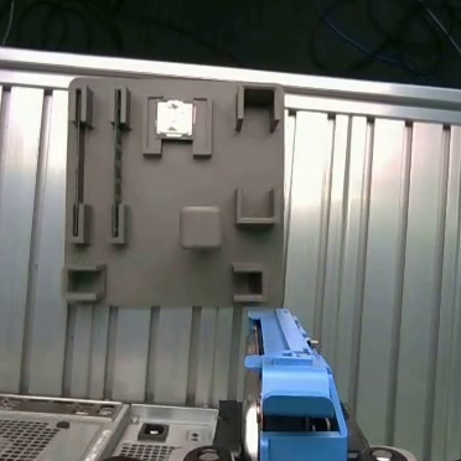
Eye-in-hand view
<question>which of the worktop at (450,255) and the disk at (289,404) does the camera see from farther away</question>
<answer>The worktop</answer>
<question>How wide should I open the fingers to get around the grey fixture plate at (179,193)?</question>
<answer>20.2 centimeters</answer>
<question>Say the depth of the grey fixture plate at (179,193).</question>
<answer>46.3 centimeters</answer>
